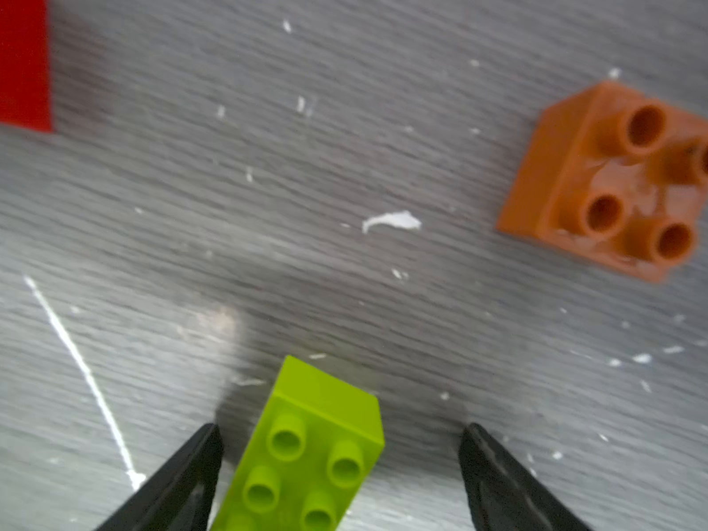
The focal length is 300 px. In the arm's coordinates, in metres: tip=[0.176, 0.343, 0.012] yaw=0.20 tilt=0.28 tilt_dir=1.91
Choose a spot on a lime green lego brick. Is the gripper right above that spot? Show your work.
Lime green lego brick: pixel (309, 460)
Going straight down, the gripper lands at: (347, 437)
Gap right in the picture: about -0.008 m
Gap up in the picture: about 0.009 m (as if seen from straight overhead; perspective puts the point's pixel below the landing spot)
Picture right, in the arm's axes = (cos(yaw), sin(yaw)) = (cos(0.20), sin(0.20)) = (0.980, 0.199)
Picture up, in the arm's axes = (-sin(yaw), cos(yaw)) = (-0.199, 0.980)
Move = gap right * picture right + gap up * picture up = -0.008 * (0.980, 0.199) + 0.009 * (-0.199, 0.980) = (-0.010, 0.007) m
Target = tip + move = (0.176, 0.343) + (-0.010, 0.007) = (0.166, 0.350) m
Length of the move = sqrt((-0.010)^2 + 0.007^2) = 0.012 m
Lined up (within 0.02 m)? 0.012 < 0.02, so yes
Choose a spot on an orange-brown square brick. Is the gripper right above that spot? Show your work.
Orange-brown square brick: pixel (617, 184)
Going straight down, the gripper lands at: (347, 437)
Gap right in the picture: about 0.056 m
Gap up in the picture: about 0.072 m
Picture right, in the arm's axes = (cos(yaw), sin(yaw)) = (cos(0.20), sin(0.20)) = (0.980, 0.199)
Picture up, in the arm's axes = (-sin(yaw), cos(yaw)) = (-0.199, 0.980)
Move = gap right * picture right + gap up * picture up = 0.056 * (0.980, 0.199) + 0.072 * (-0.199, 0.980) = (0.041, 0.082) m
Target = tip + move = (0.176, 0.343) + (0.041, 0.082) = (0.217, 0.425) m
Length of the move = sqrt(0.041^2 + 0.082^2) = 0.092 m
Lined up (within 0.02 m)? 0.092 >= 0.02, so no
